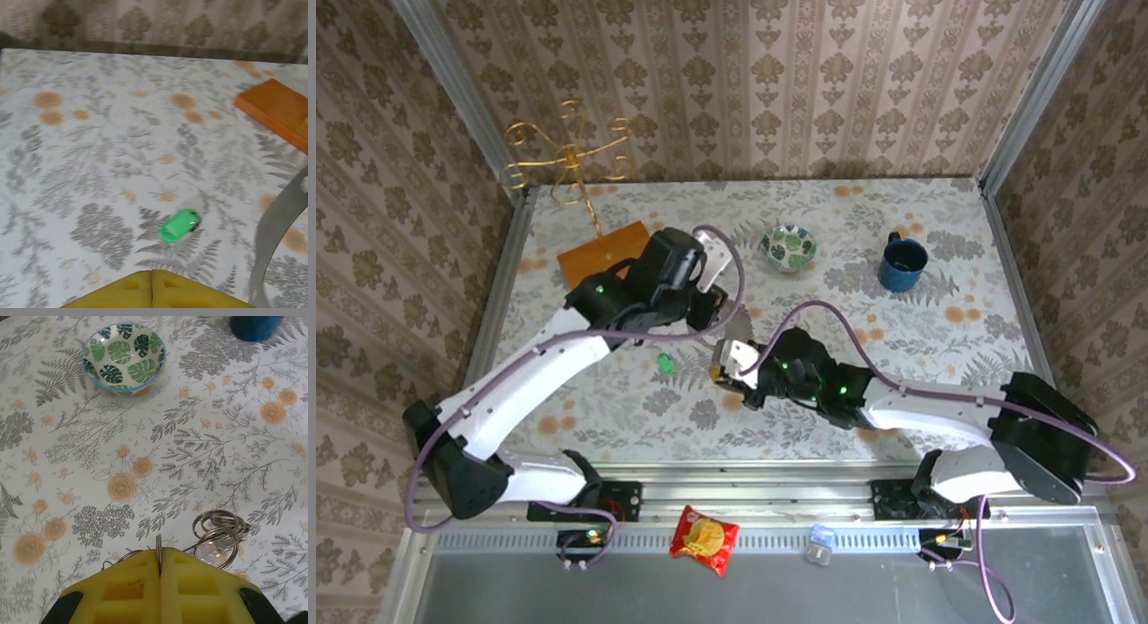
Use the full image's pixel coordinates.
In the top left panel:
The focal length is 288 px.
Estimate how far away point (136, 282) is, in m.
0.081
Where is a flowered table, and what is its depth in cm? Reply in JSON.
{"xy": [57, 147], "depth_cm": 34.3}
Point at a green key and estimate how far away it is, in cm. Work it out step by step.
Location: (180, 224)
Opposite edges: (172, 217), (186, 234)
Size in the image = √((186 - 172)² + (234 - 217)²) = 22 px
Actual size ≈ 2.2 cm
Distance = focal length × actual size / size in the image = 288 × 2.2 / 22 = 28.8 cm
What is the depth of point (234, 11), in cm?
59.4
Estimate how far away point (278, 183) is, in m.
0.367
